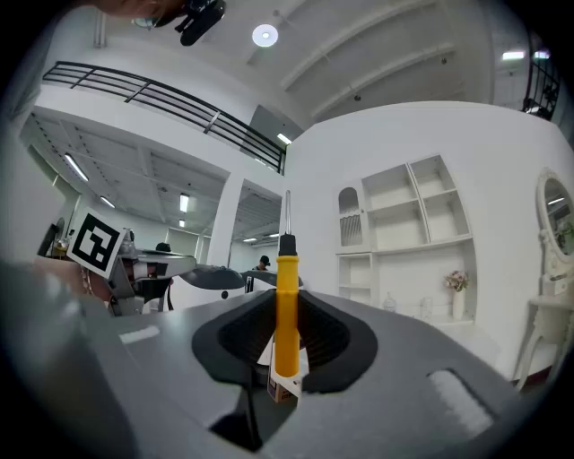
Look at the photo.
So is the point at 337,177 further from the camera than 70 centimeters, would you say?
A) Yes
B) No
A
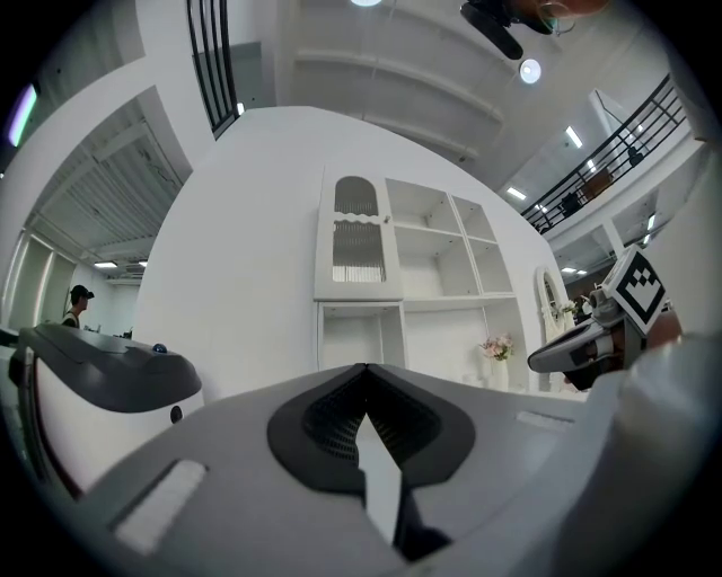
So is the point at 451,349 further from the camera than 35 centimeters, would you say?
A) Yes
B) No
A
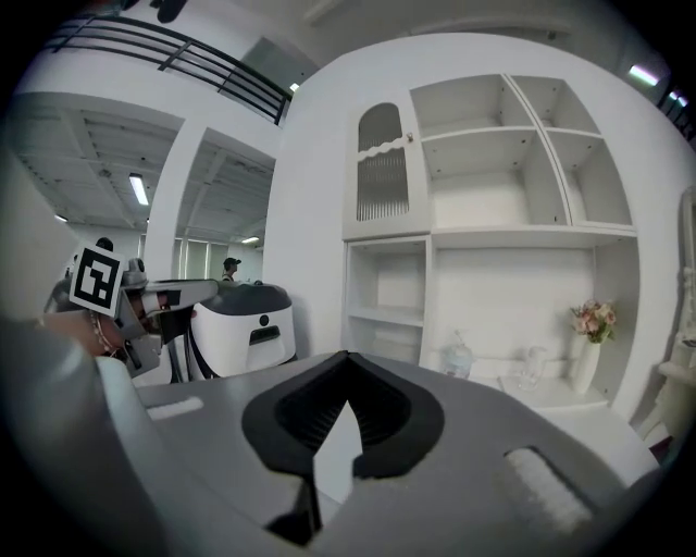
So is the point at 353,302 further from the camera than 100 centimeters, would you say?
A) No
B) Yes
A
